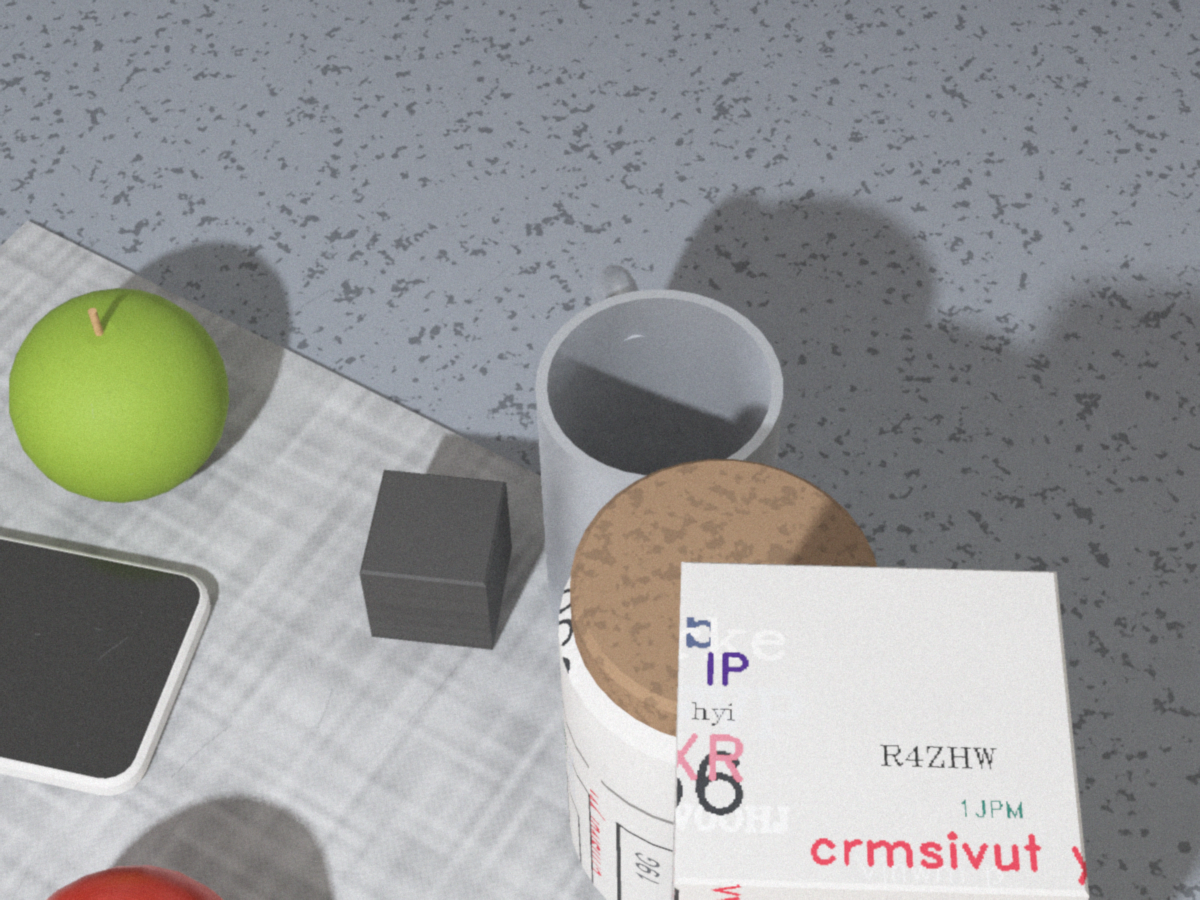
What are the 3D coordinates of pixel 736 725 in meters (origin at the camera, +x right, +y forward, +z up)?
(0.025, 0.394, -0.051)

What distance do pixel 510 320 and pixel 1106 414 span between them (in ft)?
0.651

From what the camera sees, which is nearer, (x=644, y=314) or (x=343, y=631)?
(x=644, y=314)

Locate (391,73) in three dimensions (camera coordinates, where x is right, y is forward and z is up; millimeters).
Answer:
(-77, 785, 139)

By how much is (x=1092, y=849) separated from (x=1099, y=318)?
0.640 feet

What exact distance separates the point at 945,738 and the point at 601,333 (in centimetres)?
22.6

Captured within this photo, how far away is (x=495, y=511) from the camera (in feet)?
2.042

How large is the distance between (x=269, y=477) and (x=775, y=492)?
8.56 inches

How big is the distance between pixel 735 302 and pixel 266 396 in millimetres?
160

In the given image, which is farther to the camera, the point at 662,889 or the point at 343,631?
the point at 343,631

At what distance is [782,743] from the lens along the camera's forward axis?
0.391 m

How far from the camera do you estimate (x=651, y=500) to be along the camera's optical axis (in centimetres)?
51.5

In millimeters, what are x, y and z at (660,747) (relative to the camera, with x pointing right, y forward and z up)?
(14, 496, -69)

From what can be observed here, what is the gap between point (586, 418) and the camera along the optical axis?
24.29 inches

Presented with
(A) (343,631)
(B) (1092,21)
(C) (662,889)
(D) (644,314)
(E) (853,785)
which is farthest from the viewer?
(B) (1092,21)

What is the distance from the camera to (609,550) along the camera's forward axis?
507mm

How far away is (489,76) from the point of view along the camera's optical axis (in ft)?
2.571

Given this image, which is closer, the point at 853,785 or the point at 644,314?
the point at 853,785

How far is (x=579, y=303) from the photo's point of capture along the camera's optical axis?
28.32 inches

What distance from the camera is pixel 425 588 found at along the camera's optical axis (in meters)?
0.613

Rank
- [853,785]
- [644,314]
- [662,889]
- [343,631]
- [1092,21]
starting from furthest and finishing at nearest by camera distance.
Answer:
[1092,21] → [343,631] → [644,314] → [662,889] → [853,785]

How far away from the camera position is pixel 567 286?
28.49 inches

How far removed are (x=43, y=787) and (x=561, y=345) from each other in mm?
199
